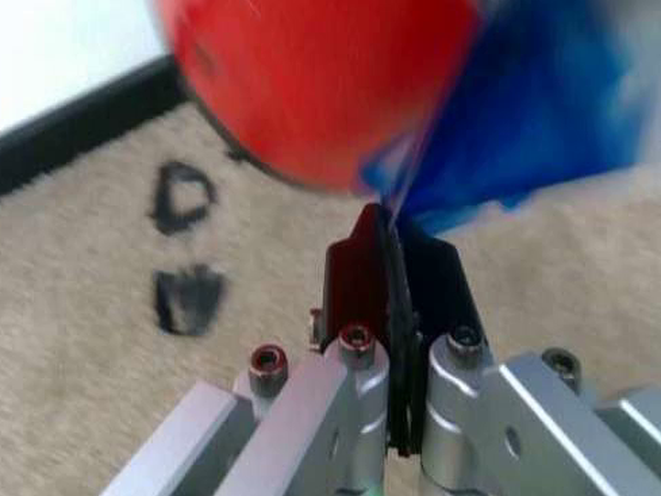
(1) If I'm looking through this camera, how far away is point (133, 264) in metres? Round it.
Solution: Roughly 0.42 m.
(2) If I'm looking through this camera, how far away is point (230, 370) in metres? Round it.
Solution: Roughly 0.38 m.
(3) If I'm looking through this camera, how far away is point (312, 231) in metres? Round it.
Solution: Roughly 0.42 m.
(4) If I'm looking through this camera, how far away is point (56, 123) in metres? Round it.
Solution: Roughly 0.43 m.
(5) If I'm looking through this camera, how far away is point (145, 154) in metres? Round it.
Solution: Roughly 0.46 m.
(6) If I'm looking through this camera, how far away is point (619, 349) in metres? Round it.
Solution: Roughly 0.35 m.
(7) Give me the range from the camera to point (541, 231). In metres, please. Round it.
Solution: 0.39 m or so.
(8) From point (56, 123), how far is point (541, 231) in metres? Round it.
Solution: Approximately 0.46 m.
